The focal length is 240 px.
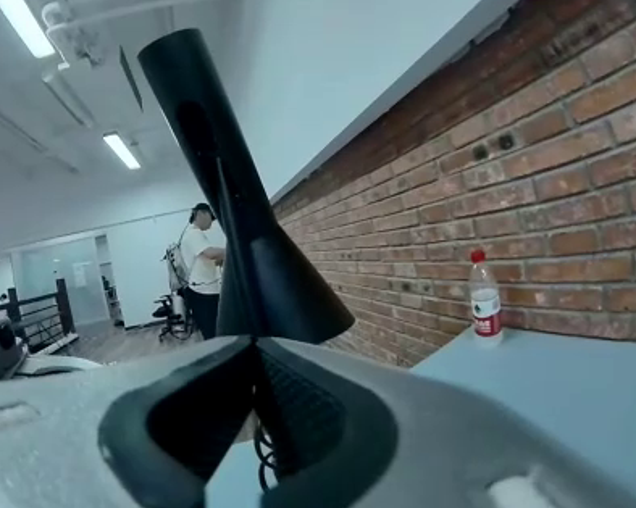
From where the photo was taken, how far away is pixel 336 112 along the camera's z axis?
29.85 inches

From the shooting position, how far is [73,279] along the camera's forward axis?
3.356m

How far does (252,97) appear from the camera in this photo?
4.559 ft

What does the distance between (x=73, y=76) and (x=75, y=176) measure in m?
3.360

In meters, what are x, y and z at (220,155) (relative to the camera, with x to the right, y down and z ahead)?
(-0.060, -0.063, 0.137)

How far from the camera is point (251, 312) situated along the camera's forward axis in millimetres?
163

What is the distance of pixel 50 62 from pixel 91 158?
308.6 cm

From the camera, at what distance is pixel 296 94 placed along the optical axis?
93.3 centimetres

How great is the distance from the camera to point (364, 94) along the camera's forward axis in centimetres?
62.7

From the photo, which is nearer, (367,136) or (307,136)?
(367,136)

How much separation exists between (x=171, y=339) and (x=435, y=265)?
3.706 metres

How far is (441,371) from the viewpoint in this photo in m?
0.531

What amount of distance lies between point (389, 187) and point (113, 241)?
15.590 feet

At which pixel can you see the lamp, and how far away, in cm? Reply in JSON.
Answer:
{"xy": [249, 255], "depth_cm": 16.6}

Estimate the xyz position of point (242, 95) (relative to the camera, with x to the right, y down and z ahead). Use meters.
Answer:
(-0.520, -1.205, 1.553)

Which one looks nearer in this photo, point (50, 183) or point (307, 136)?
point (307, 136)

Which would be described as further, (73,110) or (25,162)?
(25,162)

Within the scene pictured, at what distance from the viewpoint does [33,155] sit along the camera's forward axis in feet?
6.540
